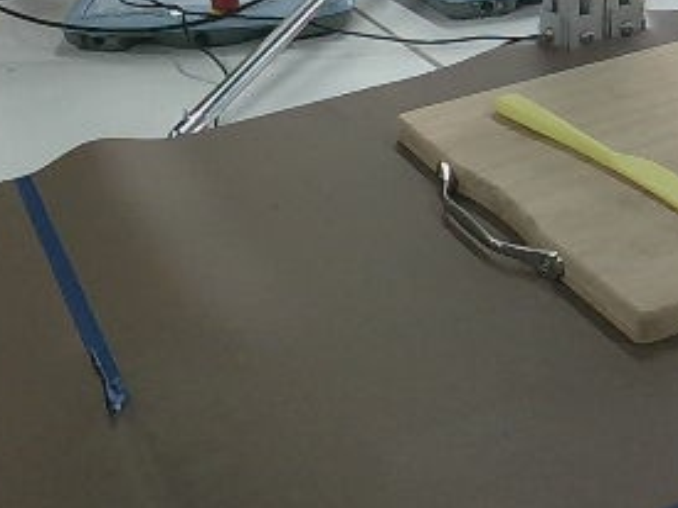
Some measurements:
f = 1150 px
(1) Depth to the spot at (255, 208), please. Give it in centimetres. Return JSON.
Solution: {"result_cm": 63.2}
(2) camera distance: the spot at (664, 183) less than the spot at (146, 102)? Return JSON.
Solution: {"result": true}
(3) Give the depth of the spot at (144, 6) relative to the camera. Give it in centimetres. Return JSON.
Solution: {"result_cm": 115.0}
(4) Quick one: depth of the spot at (380, 45) (centimetres)? Return JSON.
Solution: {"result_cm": 109.1}
(5) Please report the distance between the lens and the spot at (373, 331). Give it in centimetres. Return JSON.
Solution: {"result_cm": 52.6}
(6) How far from the spot at (585, 72) is the spot at (255, 208) (centimetres)? Return JSON.
Solution: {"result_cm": 22.9}
(7) How far off is the spot at (585, 72) from whoever took this picture (centimetres)? Return JSON.
Solution: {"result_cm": 70.8}
(8) Kindly provide the distance between the spot at (373, 331) and the spot at (146, 102). Give it in centimetres. Return JSON.
Solution: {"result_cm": 55.5}
